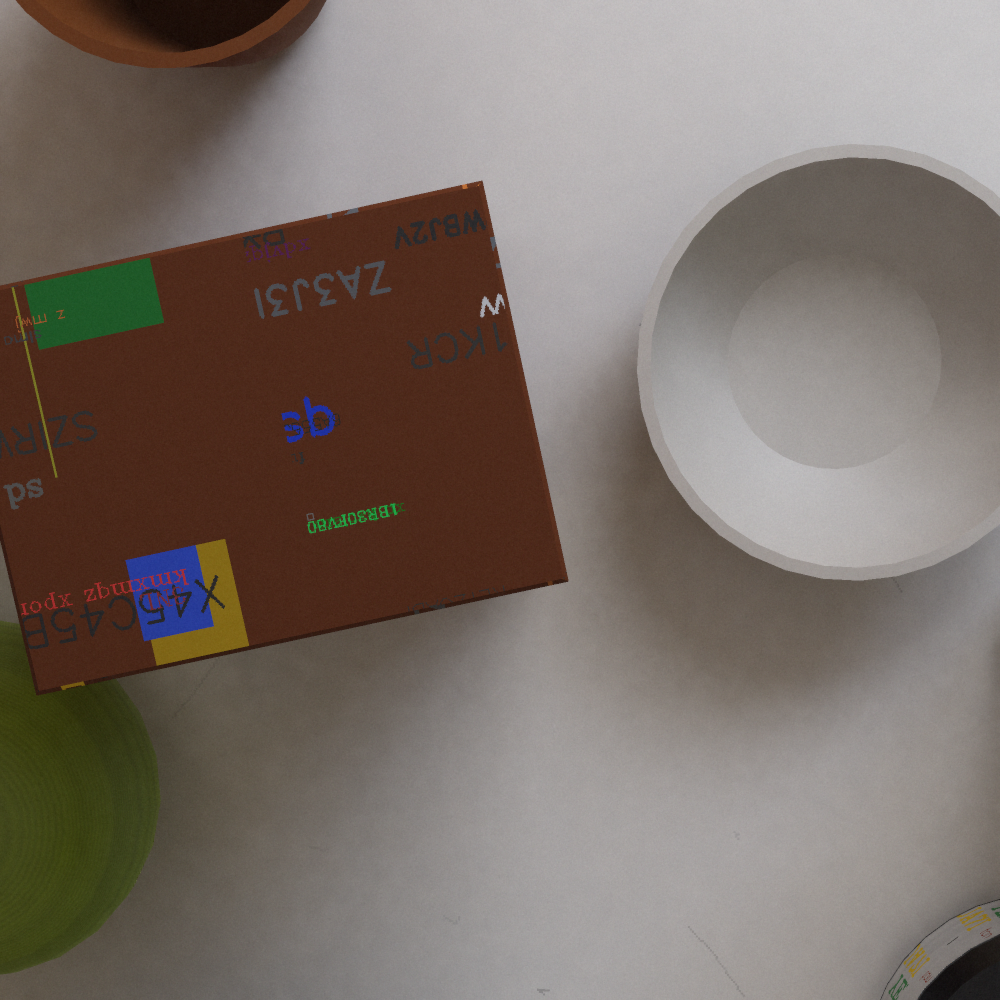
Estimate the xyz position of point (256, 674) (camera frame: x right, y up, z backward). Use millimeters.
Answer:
(-60, -43, -548)

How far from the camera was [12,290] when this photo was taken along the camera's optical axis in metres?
0.369

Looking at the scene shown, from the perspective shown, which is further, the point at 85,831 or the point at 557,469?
the point at 557,469

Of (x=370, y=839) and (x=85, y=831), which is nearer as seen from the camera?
(x=85, y=831)

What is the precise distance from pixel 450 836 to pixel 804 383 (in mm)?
141

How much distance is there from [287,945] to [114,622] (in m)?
0.201

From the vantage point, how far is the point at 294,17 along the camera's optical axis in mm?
444

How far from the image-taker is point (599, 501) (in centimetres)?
54.5

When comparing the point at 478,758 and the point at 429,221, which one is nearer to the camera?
the point at 429,221

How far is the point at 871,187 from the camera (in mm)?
519

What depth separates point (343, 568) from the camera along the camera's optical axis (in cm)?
37.2

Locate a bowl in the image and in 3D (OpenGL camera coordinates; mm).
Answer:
(833,362), at (80, 33, -538)

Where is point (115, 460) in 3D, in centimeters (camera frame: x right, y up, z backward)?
(-6.4, 0.7, -37.1)

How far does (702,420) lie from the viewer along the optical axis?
531 millimetres

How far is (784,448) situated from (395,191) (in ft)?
0.370

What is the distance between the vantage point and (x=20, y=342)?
14.56 inches

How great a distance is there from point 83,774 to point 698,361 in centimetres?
17.3

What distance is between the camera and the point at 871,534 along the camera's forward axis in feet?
1.722
